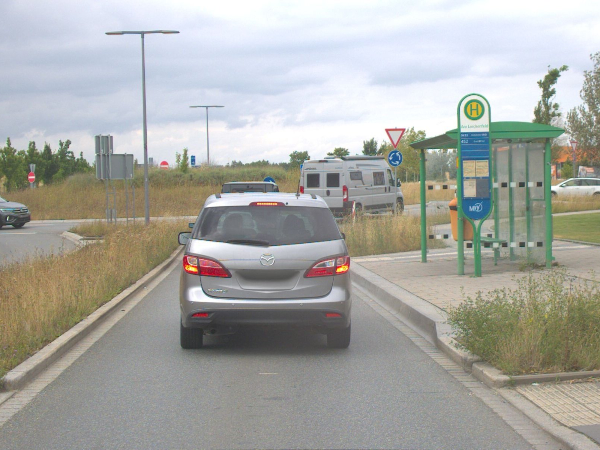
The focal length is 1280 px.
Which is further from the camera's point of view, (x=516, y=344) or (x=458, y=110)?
(x=458, y=110)

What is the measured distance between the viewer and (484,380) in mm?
10884

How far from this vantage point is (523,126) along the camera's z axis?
2111 cm

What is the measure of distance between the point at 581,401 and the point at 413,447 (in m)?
2.01

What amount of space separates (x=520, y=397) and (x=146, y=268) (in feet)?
48.3

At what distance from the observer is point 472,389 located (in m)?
10.5

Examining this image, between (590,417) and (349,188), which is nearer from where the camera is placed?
(590,417)

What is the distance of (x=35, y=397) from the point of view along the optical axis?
9.92 metres

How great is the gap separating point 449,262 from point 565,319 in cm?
1525

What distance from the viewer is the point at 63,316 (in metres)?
15.0

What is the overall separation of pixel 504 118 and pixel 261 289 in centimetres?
973

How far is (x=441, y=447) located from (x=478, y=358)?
3.79m

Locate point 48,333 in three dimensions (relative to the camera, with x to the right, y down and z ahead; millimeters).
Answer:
(-2691, 1157, 13808)

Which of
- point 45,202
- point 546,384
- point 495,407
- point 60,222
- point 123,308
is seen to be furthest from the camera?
point 45,202

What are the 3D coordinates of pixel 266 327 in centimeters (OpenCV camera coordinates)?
(-32, 96, 1211)

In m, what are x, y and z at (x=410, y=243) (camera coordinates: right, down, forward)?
(2.73, 0.46, 31.62)

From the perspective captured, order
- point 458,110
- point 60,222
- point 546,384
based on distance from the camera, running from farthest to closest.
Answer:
point 60,222 → point 458,110 → point 546,384

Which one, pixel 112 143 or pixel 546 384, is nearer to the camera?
pixel 546 384

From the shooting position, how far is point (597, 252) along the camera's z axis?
2660cm

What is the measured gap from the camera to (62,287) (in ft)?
54.8

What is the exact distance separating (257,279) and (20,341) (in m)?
2.27

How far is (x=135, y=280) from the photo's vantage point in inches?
861

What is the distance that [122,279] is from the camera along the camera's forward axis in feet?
66.9
